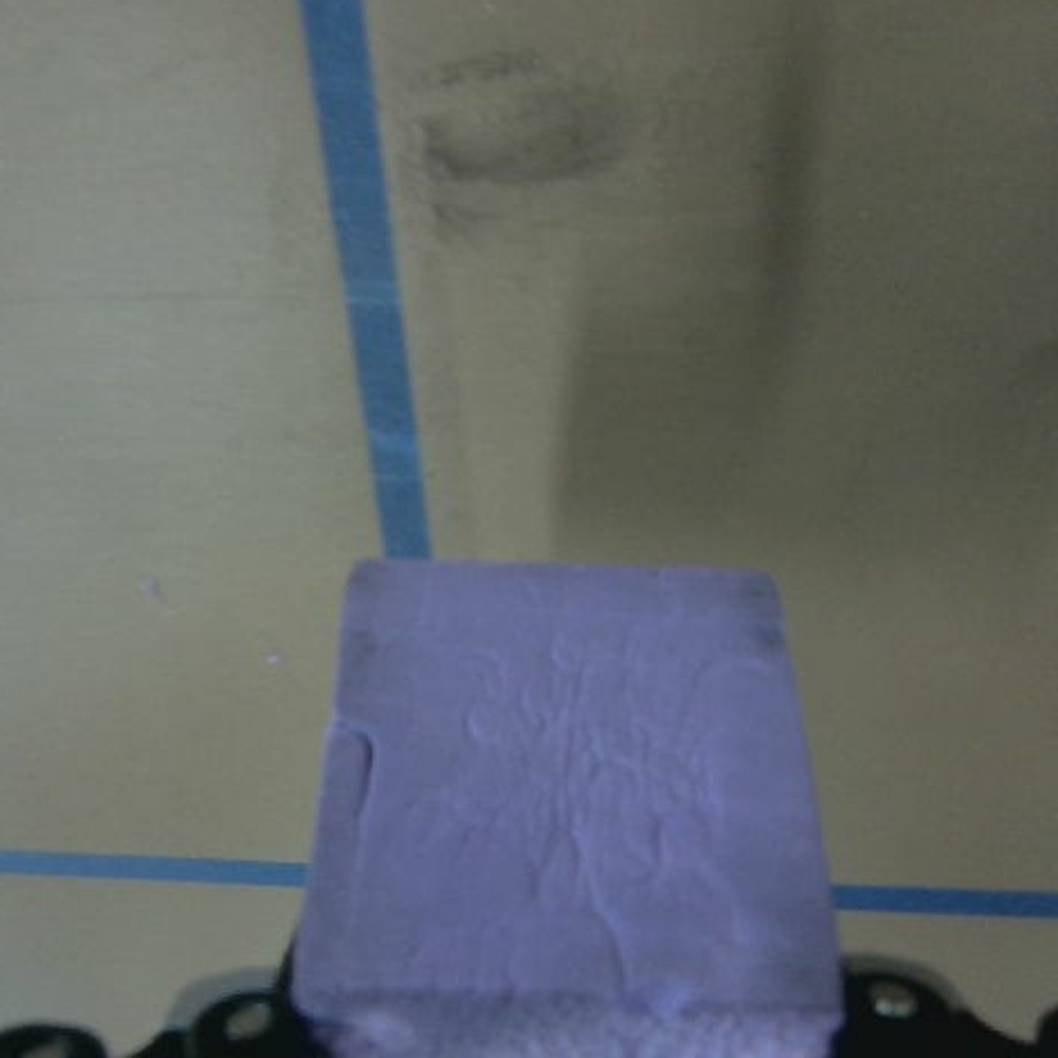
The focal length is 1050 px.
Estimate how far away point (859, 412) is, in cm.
19.0
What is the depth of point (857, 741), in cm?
23.6
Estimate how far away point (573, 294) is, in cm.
18.3
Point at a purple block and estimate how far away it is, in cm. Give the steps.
Position in the image: (573, 859)
Opposite edges: (321, 809), (816, 809)
Size in pixels = 816 − 321 = 495 px
Real size ≈ 5.4 cm
Depth = focal length × real size / size in pixels = 1050 × 5.4 / 495 = 11.5 cm
